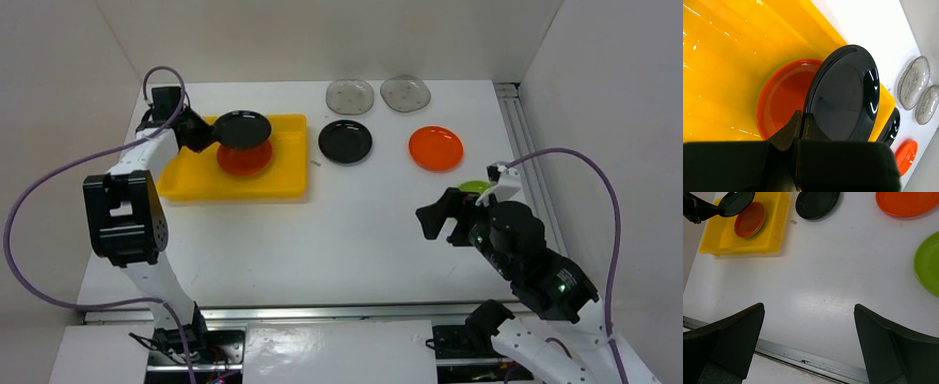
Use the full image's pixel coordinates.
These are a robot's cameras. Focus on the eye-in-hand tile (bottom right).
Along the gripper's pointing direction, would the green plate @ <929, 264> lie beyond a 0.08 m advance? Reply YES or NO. YES
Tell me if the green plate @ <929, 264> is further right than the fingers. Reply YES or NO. YES
